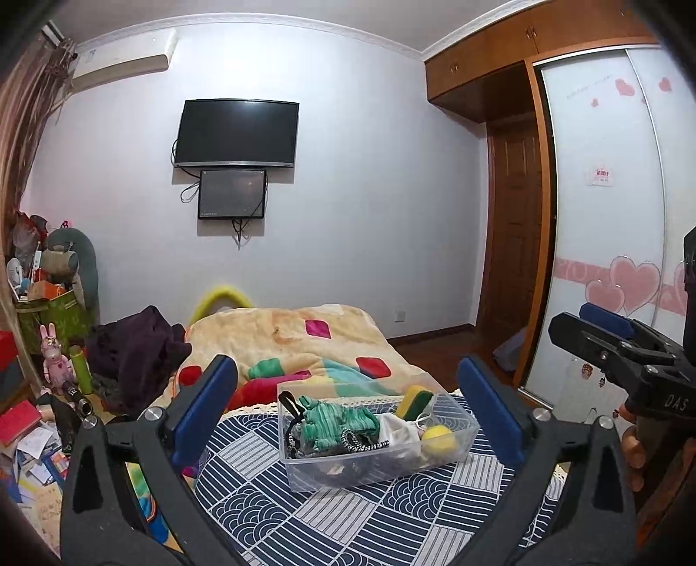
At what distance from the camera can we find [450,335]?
234.6cm

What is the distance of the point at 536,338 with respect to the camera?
45.98 inches

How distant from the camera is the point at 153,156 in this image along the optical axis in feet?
3.772

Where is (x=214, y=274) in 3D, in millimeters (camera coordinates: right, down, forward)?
(-805, -43, 1466)

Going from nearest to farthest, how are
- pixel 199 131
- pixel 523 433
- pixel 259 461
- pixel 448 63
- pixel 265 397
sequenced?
pixel 523 433 < pixel 259 461 < pixel 265 397 < pixel 199 131 < pixel 448 63

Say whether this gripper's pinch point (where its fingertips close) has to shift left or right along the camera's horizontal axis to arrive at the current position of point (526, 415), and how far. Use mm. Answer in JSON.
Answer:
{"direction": "right", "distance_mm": 60}

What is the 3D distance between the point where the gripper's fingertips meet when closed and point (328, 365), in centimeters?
56.1

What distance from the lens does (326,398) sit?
463mm

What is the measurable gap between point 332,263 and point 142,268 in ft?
4.064

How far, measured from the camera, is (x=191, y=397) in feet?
0.236

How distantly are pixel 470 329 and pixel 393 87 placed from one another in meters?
2.263

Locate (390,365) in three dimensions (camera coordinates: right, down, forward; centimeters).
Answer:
(12.2, 24.3, 74.8)

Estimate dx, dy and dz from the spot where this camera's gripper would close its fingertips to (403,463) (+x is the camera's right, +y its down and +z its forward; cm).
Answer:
(6.8, 19.0, 14.1)

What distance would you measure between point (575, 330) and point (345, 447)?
272 millimetres

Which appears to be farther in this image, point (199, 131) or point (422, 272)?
point (422, 272)

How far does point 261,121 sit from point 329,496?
1.682 metres

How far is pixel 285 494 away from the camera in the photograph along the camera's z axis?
0.242 m

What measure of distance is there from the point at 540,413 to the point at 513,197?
234.1 cm

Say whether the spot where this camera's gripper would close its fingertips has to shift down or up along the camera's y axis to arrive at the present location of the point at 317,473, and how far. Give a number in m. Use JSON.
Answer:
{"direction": "down", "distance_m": 0.180}

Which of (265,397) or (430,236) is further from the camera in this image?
(430,236)

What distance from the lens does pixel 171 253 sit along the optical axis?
132.8 centimetres

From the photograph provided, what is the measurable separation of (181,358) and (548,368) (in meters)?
1.641

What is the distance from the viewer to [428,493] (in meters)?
0.250

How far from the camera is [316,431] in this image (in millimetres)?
281

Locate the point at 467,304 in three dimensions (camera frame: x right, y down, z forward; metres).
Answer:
(1.135, 0.222, 2.375)

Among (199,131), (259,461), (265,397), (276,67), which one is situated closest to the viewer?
(259,461)
